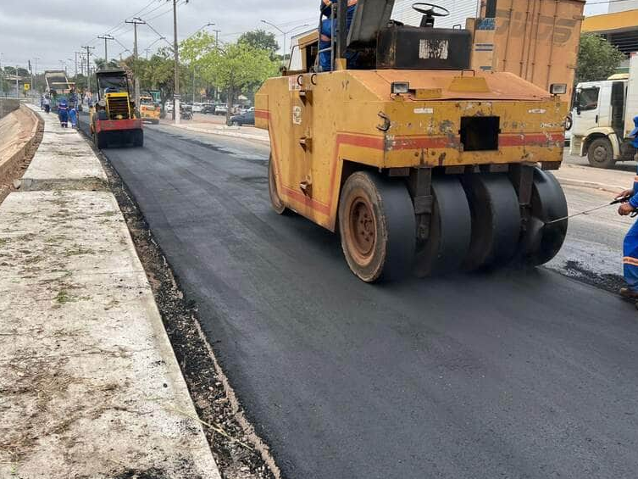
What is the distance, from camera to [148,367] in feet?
11.3

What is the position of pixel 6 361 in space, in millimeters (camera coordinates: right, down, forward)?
(-1885, 735, 3459)

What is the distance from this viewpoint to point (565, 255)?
248 inches

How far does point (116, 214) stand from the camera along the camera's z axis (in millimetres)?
7698

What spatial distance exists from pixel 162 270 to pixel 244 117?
1579 inches

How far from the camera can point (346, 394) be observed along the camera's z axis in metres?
3.40

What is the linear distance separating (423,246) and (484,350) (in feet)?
5.04

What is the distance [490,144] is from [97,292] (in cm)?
358

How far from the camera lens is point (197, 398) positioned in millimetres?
3319

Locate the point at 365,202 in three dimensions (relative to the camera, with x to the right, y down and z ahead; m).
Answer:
(0.42, -0.34, 5.23)

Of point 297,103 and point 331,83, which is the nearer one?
point 331,83

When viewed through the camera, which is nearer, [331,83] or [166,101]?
[331,83]

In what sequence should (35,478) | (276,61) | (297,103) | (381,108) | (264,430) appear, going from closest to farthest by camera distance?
1. (35,478)
2. (264,430)
3. (381,108)
4. (297,103)
5. (276,61)

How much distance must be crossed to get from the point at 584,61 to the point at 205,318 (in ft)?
84.0

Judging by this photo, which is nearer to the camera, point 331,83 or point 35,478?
point 35,478

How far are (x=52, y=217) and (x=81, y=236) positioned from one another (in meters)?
1.19

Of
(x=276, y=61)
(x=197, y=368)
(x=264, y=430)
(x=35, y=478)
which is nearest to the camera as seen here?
(x=35, y=478)

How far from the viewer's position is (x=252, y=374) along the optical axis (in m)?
3.64

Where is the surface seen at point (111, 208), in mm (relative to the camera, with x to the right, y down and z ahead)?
(-2965, -449, 8151)

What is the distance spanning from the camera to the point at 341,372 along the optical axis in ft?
12.0

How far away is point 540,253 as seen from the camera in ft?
18.3

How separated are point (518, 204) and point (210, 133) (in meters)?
25.2

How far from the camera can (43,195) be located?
8.91m
